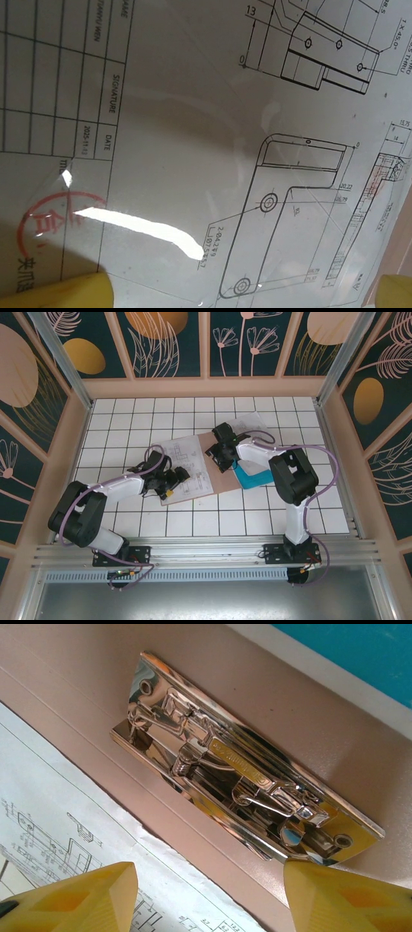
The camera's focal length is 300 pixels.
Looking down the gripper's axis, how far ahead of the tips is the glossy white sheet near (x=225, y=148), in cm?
2.3 centimetres
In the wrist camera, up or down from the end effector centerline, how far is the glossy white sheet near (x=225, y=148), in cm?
3.8 centimetres up
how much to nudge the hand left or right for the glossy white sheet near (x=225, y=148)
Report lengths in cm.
0.6 centimetres to the left
